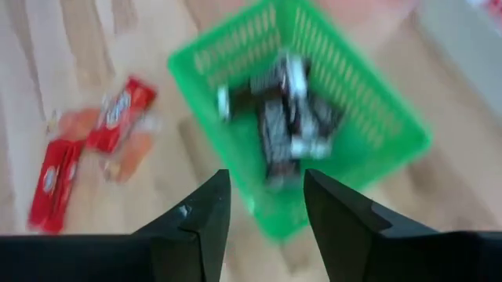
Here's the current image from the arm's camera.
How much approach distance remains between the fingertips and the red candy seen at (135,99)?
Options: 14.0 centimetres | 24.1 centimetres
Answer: 14.0 centimetres
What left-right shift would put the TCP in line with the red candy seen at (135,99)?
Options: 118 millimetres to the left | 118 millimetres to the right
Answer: 118 millimetres to the left
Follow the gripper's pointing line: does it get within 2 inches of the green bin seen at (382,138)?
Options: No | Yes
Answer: No
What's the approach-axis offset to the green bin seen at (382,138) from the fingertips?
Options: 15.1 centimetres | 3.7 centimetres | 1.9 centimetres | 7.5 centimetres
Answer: 7.5 centimetres
